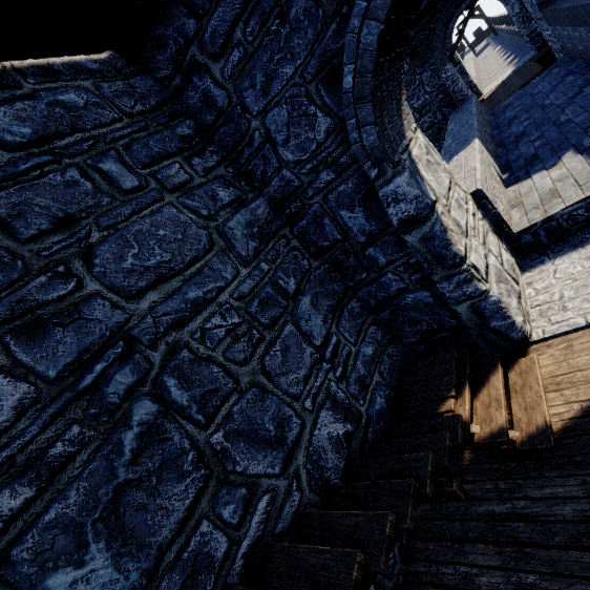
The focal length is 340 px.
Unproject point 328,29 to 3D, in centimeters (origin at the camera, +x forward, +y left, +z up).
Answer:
(311, -32, 252)

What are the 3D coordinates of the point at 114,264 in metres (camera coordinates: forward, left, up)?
(2.89, 1.50, 0.26)

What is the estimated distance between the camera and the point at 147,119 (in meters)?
3.79

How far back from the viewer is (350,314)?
4.64 m

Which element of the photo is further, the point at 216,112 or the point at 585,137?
the point at 585,137

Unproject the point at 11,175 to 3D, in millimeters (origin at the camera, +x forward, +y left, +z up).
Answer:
(2673, 2178, 921)

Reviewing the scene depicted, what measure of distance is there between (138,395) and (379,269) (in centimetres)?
319

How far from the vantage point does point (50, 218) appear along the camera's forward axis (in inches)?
107

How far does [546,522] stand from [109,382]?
12.3 ft

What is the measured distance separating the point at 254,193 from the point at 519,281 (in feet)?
13.5

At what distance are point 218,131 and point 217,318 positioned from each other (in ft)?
7.82

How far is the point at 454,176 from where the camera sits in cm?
510

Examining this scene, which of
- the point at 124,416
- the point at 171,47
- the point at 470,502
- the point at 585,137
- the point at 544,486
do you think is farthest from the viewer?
the point at 585,137

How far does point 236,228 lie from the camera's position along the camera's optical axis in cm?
396

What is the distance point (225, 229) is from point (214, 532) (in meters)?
2.81

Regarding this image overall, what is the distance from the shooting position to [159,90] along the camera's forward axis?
13.0 ft

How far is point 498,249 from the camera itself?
16.2 ft

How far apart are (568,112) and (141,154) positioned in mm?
9135

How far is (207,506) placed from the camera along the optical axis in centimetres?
257

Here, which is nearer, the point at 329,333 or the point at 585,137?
the point at 329,333

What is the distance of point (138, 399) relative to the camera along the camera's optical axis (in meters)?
2.58

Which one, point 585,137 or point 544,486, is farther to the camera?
point 585,137

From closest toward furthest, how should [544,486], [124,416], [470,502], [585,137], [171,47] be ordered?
[124,416]
[544,486]
[470,502]
[171,47]
[585,137]
